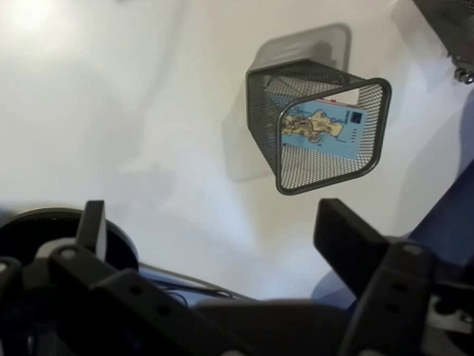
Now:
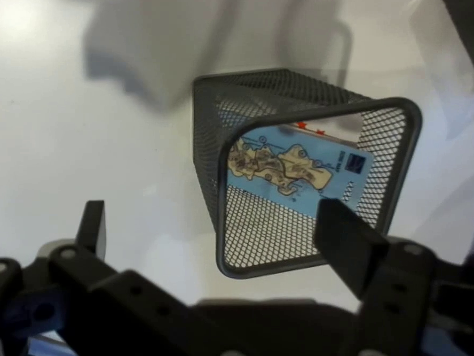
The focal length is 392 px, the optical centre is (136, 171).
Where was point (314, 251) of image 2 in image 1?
[335, 175]
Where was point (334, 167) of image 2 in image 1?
[343, 121]
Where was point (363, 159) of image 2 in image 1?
[360, 114]
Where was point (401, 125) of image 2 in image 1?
[380, 93]
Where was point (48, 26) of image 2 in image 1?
[152, 52]
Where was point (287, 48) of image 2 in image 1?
[307, 44]
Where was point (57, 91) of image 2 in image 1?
[157, 92]
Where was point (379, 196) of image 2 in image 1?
[373, 137]
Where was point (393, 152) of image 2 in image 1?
[377, 109]
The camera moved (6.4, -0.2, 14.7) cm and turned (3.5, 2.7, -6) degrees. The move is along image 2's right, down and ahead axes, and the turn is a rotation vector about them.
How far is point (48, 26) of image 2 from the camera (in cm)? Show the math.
Same point in image 1: (152, 52)
Lens distortion: small
Without the rotation = (152, 52) rotated by (-3.5, -2.7, 6) degrees = (144, 79)
Disparity in x = 144 - 48 = 96 px
Pixels from centre = 144 - 136 = 8 px
Depth = (focal length * move right - pixels from centre * move ahead) / disparity = (392 * 6.4 - 8 * 14.7) / 96 = (2508.8 - 117.6) / 96 = 2391.2 / 96 = 24.9 cm
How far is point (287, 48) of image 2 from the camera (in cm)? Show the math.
Same point in image 1: (307, 44)
Lens distortion: small
Without the rotation = (307, 44) rotated by (-3.5, -2.7, 6) degrees = (294, 89)
Disparity in y = 89 - 48 = 41 px
Pixels from centre = 89 - 171 = -82 px
Depth = (focal length * move down - pixels from centre * move ahead) / disparity = (392 * (-0.2) - (-82) * 14.7) / 41 = (-78.4 - (-1205.4)) / 41 = 1127 / 41 = 27.5 cm
